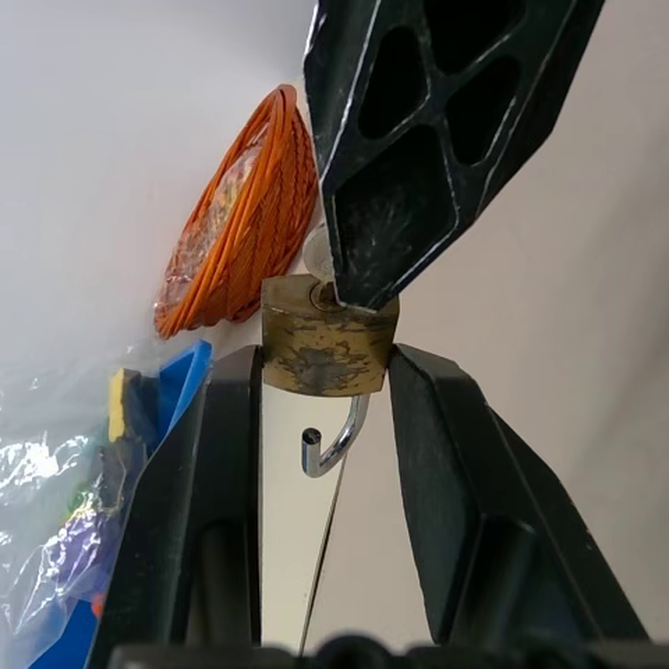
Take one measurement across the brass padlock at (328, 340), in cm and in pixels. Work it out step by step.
Real span ~ 2.3 cm
Endpoints: (263, 325), (389, 354)
Apparent span = sqrt((389 - 263)**2 + (354 - 325)**2) = 129 px
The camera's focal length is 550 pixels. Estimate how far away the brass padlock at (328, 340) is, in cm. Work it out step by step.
Distance from the camera = focal length * real span / apparent span = 550 * 2.3 / 129 = 9.8 cm
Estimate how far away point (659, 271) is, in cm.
17.0
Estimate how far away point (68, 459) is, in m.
0.461
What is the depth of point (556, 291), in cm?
20.5
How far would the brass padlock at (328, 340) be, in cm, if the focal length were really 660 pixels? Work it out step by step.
Distance from the camera = focal length * real span / apparent span = 660 * 2.3 / 129 = 11.8 cm
